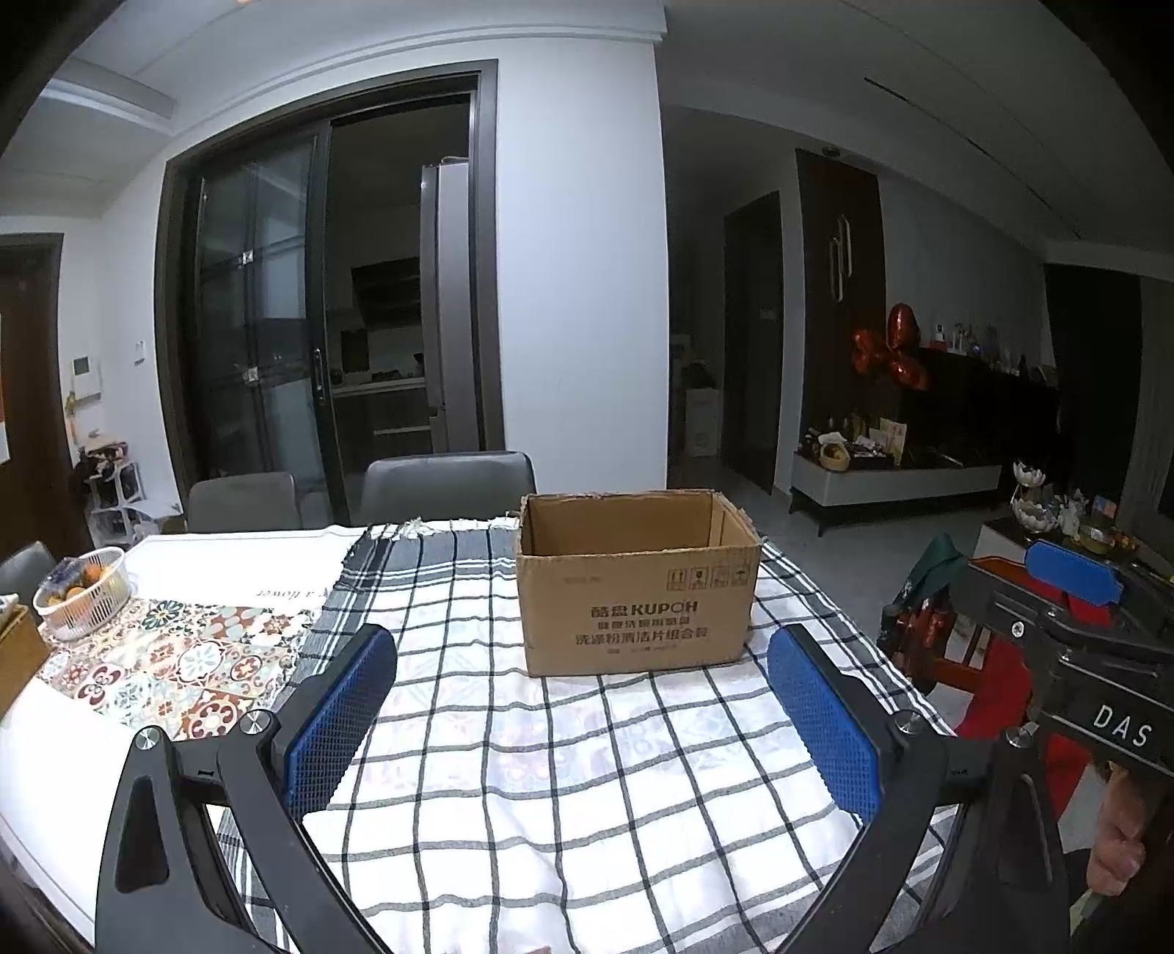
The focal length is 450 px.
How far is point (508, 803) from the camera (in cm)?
29.9
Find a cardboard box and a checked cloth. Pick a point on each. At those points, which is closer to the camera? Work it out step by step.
Cardboard box: at (625, 581), depth ≈ 40.2 cm
Checked cloth: at (503, 809), depth ≈ 29.3 cm
Compare the depths: 29.3 < 40.2
Closer: checked cloth
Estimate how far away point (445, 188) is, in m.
1.389
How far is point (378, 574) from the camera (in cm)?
65.3
